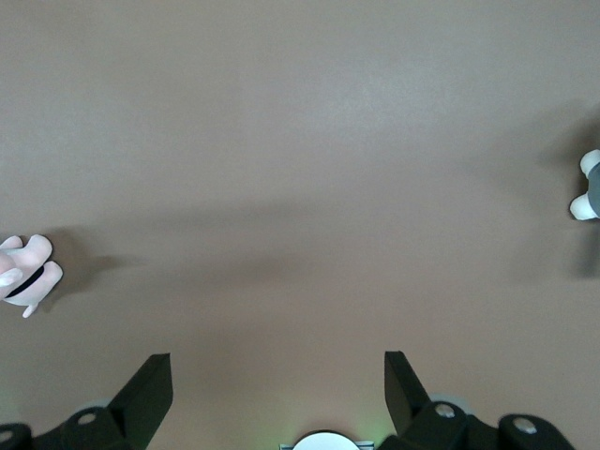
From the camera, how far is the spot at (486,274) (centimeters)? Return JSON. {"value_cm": 62.2}
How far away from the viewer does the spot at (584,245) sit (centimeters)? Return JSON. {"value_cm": 60.2}
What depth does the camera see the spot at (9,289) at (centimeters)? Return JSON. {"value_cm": 53.7}
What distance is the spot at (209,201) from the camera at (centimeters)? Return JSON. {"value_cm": 61.3}
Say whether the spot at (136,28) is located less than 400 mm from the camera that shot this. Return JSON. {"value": false}
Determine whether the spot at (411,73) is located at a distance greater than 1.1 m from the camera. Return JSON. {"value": false}
